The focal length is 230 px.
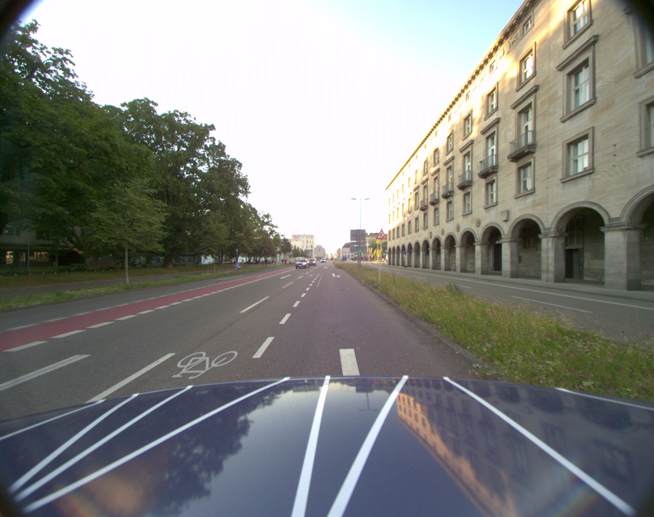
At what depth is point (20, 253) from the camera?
135ft

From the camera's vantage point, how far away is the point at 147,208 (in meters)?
14.4

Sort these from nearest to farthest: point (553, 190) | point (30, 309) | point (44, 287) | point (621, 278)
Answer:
point (30, 309) → point (621, 278) → point (44, 287) → point (553, 190)

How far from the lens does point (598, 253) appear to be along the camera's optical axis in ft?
51.1

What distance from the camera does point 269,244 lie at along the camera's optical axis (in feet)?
138

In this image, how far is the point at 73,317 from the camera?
287 inches

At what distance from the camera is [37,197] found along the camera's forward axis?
11.7 meters

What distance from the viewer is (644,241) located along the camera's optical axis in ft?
44.0

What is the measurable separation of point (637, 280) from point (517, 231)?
786 cm

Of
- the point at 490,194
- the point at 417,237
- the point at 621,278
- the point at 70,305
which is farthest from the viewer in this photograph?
the point at 417,237

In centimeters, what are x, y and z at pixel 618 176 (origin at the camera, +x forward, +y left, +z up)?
(1167, -1473, 428)

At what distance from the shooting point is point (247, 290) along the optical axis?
1295cm

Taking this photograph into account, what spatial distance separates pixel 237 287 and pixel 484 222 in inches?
888

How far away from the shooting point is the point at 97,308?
8.79m

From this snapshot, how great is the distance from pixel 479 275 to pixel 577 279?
663 centimetres

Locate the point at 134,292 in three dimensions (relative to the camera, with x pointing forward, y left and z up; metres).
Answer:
(12.65, 10.70, -1.75)

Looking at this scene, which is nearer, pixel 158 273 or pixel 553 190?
pixel 553 190

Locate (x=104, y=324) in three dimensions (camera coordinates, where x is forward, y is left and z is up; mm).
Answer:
(6376, 6210, -1754)

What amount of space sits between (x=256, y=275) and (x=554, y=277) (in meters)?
24.5

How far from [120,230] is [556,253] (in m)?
27.1

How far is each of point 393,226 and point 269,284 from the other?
44331 mm

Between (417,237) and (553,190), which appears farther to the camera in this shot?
(417,237)

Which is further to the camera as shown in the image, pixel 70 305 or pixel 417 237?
pixel 417 237
